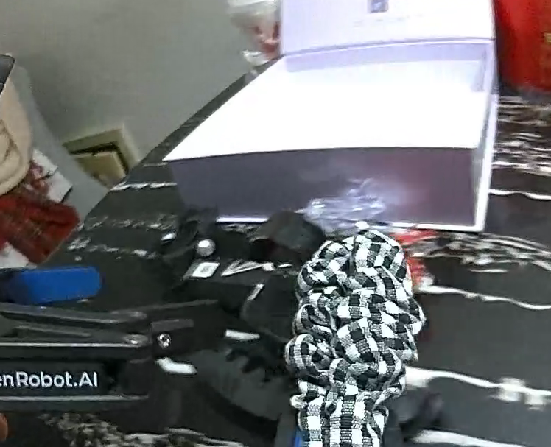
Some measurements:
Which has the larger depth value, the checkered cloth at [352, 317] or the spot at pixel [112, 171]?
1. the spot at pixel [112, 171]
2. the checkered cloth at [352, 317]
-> 1
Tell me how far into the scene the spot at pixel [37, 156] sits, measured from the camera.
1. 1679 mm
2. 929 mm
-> 2
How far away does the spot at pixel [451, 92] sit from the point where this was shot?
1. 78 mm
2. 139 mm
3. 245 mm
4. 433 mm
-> 4
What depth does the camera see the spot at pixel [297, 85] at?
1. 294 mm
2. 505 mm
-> 2
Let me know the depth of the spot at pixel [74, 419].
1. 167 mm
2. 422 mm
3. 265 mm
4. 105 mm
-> 3
